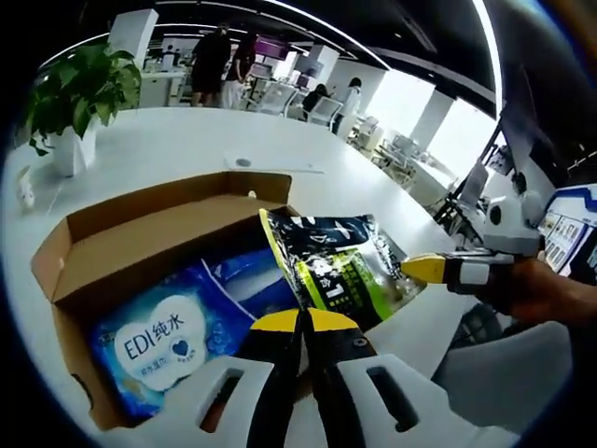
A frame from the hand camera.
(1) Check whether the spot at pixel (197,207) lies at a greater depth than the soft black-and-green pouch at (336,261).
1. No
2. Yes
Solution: 2.
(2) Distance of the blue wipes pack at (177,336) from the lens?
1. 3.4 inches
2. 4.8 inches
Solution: 2.
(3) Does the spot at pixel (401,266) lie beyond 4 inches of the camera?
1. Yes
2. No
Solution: 1.
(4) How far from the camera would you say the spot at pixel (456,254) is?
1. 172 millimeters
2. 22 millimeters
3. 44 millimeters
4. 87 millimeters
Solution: 1.
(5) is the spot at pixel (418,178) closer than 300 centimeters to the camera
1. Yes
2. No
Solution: 1.
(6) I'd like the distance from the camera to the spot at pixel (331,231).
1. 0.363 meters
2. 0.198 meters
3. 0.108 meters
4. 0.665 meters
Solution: 2.
